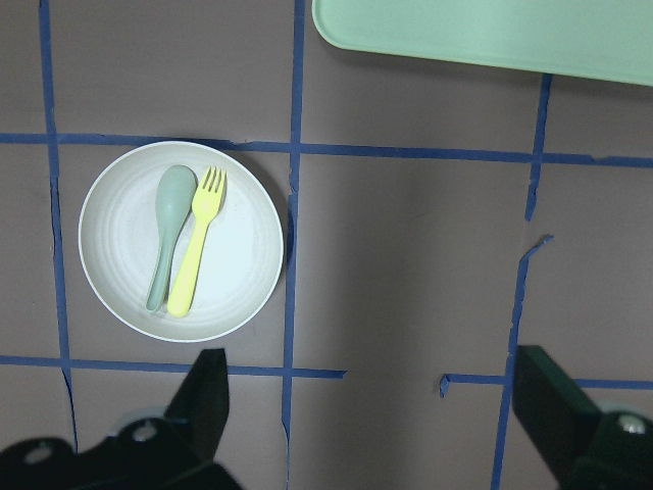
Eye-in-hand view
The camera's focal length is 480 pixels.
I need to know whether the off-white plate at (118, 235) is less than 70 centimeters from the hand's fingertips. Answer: Yep.
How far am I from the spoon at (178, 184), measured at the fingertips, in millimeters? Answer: 356
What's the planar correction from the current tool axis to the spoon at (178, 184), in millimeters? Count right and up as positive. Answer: [-170, 32]
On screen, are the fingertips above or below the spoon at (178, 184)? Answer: Below.
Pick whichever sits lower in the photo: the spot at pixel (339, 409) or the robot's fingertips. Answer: The spot at pixel (339, 409).
